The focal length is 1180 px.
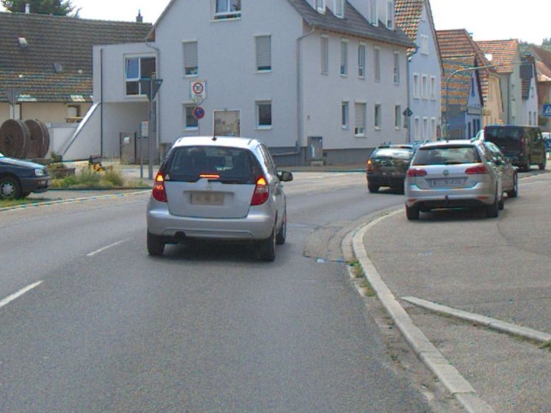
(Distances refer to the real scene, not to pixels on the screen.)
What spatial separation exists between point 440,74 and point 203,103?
24122mm

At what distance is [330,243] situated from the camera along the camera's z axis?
18.7 meters

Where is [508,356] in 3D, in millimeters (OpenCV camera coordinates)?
(1717, 1058, 9034)

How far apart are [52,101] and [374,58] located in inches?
908

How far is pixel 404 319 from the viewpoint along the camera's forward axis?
10749 millimetres

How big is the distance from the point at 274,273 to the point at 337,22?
4635cm

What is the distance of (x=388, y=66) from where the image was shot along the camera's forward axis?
67.8m

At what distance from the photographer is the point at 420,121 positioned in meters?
74.5

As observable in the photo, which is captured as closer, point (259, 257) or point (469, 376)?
point (469, 376)

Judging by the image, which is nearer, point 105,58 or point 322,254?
point 322,254

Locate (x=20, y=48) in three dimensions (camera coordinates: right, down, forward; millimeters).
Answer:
(-17229, -10177, 78233)

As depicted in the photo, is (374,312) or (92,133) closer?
(374,312)

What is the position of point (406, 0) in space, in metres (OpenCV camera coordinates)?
(8.16, -12.31, 74.35)

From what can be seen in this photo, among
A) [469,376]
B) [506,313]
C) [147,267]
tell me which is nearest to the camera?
[469,376]

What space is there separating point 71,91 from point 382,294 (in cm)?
6750

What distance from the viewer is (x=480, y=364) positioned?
8.59 metres

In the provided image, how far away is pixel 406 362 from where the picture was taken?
8839mm

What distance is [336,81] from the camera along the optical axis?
60.3 m

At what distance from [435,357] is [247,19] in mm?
49948

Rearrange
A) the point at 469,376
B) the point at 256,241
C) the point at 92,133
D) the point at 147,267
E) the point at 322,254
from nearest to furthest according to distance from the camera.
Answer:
the point at 469,376
the point at 147,267
the point at 256,241
the point at 322,254
the point at 92,133

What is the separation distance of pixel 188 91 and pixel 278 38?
4.99 meters

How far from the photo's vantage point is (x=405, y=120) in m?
60.5

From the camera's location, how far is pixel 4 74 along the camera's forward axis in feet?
250
